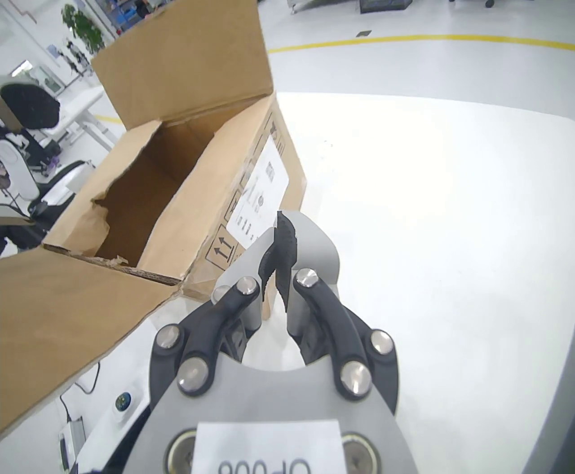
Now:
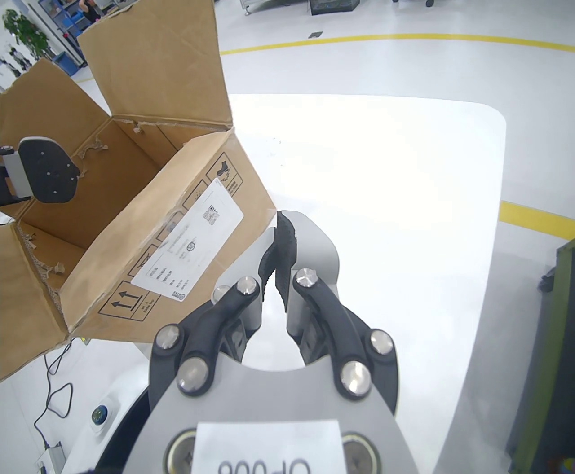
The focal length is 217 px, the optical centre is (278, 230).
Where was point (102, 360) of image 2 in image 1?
[130, 343]
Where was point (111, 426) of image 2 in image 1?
[133, 414]
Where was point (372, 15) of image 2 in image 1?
[425, 14]
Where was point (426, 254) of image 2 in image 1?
[506, 291]
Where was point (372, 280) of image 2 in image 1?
[438, 315]
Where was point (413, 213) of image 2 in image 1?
[491, 239]
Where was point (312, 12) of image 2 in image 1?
[361, 11]
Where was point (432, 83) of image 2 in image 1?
[491, 88]
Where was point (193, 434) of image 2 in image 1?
on the gripper
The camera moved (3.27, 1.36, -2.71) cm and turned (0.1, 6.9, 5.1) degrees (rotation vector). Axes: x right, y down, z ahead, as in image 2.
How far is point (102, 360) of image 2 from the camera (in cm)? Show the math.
In image 1: (130, 343)
Lens distortion: too large to triangulate
Estimated depth: about 103.6 cm
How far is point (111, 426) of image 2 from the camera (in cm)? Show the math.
In image 1: (133, 414)
Lens distortion: too large to triangulate
Estimated depth: about 52.0 cm
